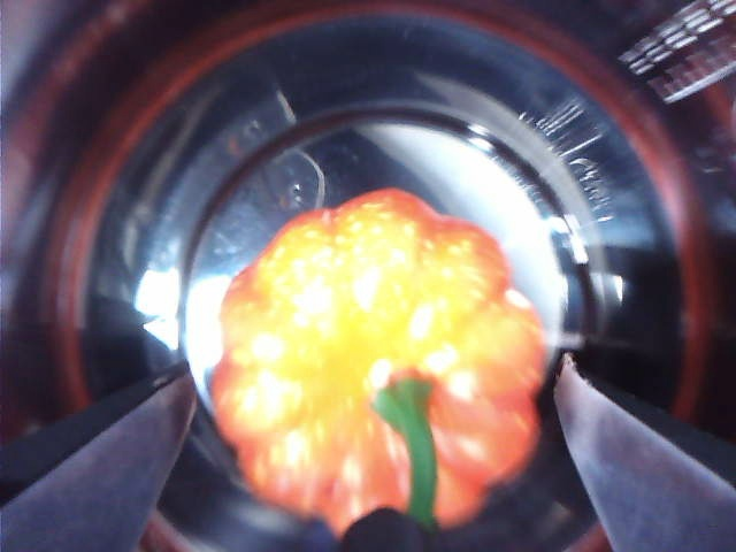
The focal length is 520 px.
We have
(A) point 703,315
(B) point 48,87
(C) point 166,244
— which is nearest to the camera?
(B) point 48,87

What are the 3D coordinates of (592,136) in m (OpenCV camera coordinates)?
(0.065, -0.042, 0.157)

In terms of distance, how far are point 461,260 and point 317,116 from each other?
0.09m

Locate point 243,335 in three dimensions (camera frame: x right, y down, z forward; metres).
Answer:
(-0.027, 0.012, 0.103)

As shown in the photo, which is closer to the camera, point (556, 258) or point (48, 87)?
point (48, 87)

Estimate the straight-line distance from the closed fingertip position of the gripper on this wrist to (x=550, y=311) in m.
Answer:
0.07

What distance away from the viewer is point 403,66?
158 millimetres

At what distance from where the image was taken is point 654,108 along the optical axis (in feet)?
0.45

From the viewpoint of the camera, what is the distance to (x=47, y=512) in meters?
0.08

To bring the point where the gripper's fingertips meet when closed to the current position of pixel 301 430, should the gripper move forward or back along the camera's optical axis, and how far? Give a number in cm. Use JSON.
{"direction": "back", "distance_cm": 3.3}

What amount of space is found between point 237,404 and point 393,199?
5.1 centimetres

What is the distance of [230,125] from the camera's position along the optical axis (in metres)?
0.16

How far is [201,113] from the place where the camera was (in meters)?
0.15

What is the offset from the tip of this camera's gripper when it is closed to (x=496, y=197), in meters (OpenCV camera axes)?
(0.040, -0.052, 0.042)

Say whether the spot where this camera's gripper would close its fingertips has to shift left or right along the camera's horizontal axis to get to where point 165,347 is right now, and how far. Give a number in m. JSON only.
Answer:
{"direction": "left", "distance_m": 0.067}

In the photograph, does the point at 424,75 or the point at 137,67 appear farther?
the point at 424,75

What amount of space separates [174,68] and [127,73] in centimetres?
1.2

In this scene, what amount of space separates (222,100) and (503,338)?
0.356 ft

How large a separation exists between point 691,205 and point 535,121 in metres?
0.05

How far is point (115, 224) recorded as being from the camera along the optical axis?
0.15m

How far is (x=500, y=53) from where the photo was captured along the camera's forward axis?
15.1 centimetres

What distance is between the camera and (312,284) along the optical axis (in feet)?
0.34

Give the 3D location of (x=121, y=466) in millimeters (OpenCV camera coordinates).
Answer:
(-47, 35, 96)

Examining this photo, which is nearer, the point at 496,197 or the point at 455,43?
the point at 455,43

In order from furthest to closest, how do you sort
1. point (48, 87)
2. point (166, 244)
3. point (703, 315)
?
1. point (166, 244)
2. point (703, 315)
3. point (48, 87)

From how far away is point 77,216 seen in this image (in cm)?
14.3
